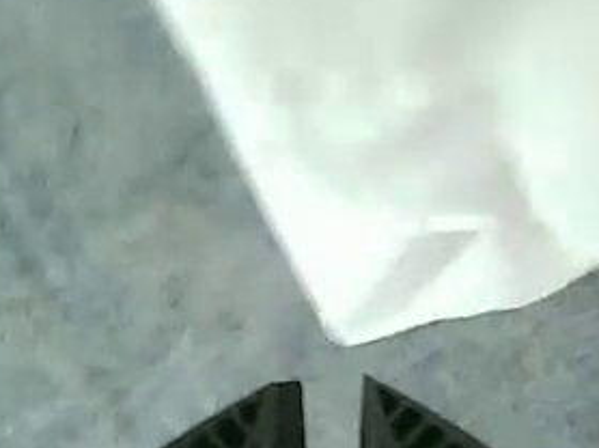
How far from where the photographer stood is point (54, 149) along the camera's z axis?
0.20 m

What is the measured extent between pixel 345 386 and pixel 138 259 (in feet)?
0.18

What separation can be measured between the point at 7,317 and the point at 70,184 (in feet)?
0.12

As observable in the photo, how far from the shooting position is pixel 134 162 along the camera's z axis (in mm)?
204

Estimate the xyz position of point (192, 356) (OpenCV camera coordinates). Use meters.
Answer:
(-0.024, 0.030, 0.219)

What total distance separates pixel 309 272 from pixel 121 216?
0.04 meters

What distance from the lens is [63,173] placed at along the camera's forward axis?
0.20 metres

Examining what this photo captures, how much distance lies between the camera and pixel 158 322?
216mm

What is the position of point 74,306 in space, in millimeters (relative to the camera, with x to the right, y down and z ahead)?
(-49, 18, 216)

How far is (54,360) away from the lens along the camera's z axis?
0.726ft

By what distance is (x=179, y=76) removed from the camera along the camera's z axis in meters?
0.20

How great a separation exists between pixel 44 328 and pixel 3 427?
1.12 inches

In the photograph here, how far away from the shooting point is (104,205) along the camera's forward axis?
0.21m

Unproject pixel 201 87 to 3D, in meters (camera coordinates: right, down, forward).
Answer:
(-0.020, -0.027, 0.197)

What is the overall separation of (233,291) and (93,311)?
0.03 metres

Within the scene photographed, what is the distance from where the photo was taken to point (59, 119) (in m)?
0.20

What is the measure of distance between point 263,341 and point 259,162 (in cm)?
4.3

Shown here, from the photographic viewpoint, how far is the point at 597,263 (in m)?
0.20
